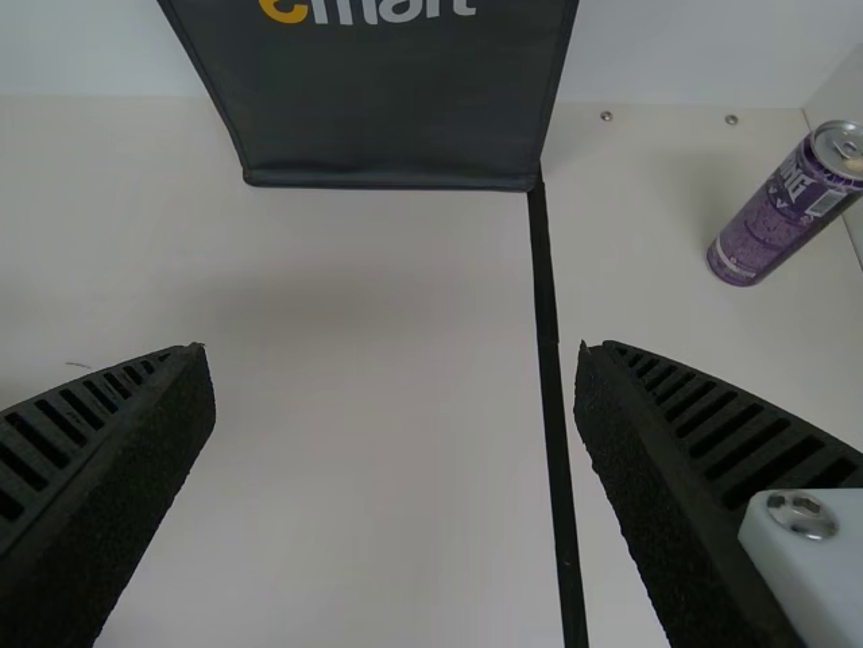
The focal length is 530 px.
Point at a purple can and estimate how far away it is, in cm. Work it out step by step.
Location: (781, 209)
Opposite edges: (768, 179), (820, 231)
Size in the image = sqrt((820 - 768)^2 + (231 - 179)^2) = 74 px
Physical size ≈ 5.7 cm
Depth = focal length * physical size / size in the image = 530 * 5.7 / 74 = 40.8 cm
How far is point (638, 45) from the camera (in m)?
0.54
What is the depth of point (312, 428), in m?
0.44
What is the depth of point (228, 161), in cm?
55.6
